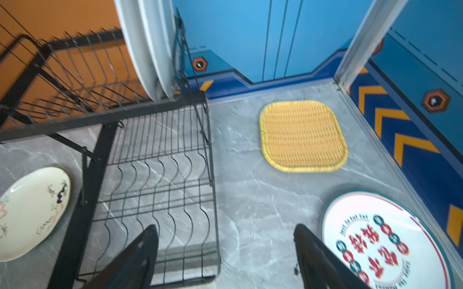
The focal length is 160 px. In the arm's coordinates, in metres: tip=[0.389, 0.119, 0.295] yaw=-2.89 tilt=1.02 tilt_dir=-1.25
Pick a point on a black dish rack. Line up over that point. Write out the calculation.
Black dish rack: at (148, 171)
Spot straight below the gripper: (243, 245)
Offset right in the picture ≈ -0.244 m
Offset up in the picture ≈ 0.158 m
Picture right, in the arm's axes = (cos(yaw), sin(yaw)) = (cos(-2.89), sin(-2.89)) = (-0.969, -0.249)
Picture up, in the arm's axes = (-sin(yaw), cos(yaw)) = (0.249, -0.969)
Move = offset right * picture right + offset up * picture up = -0.244 * (-0.969, -0.249) + 0.158 * (0.249, -0.969) = (0.276, -0.092) m
New position = tip + move = (0.389, 0.119) + (0.276, -0.092) = (0.665, 0.027) m
Length of the move = sqrt(0.276^2 + (-0.092)^2) = 0.291 m
Lined up to begin with (within 0.02 m)? 0.291 >= 0.02, so no
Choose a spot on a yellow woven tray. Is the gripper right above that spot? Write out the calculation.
Yellow woven tray: at (304, 146)
Spot straight below the gripper: (243, 245)
Offset right in the picture ≈ 0.168 m
Offset up in the picture ≈ 0.206 m
Picture right, in the arm's axes = (cos(yaw), sin(yaw)) = (cos(-2.89), sin(-2.89)) = (-0.969, -0.249)
Picture up, in the arm's axes = (-sin(yaw), cos(yaw)) = (0.249, -0.969)
Move = offset right * picture right + offset up * picture up = 0.168 * (-0.969, -0.249) + 0.206 * (0.249, -0.969) = (-0.111, -0.241) m
New position = tip + move = (0.389, 0.119) + (-0.111, -0.241) = (0.278, -0.122) m
Length of the move = sqrt((-0.111)^2 + (-0.241)^2) = 0.265 m
Lined up (within 0.02 m)? 0.265 >= 0.02, so no
